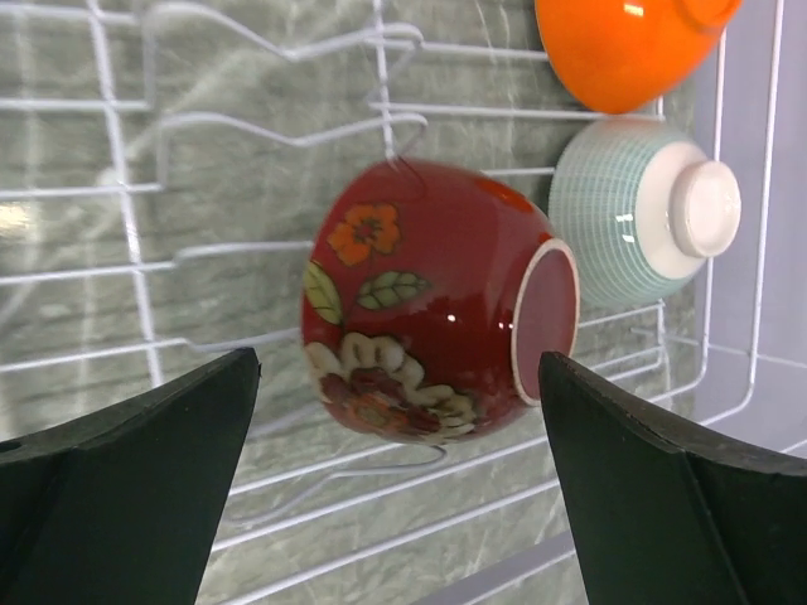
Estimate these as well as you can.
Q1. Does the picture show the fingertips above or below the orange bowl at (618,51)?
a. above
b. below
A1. b

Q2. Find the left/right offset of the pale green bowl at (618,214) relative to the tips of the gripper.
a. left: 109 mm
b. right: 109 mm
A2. b

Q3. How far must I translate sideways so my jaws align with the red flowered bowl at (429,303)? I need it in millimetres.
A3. right: 10 mm

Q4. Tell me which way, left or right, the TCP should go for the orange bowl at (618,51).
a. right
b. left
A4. a

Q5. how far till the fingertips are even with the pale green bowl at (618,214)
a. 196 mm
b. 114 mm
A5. b

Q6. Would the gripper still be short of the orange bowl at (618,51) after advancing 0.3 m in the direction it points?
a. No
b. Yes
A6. a

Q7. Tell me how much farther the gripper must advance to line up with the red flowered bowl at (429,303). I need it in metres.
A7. 0.014 m

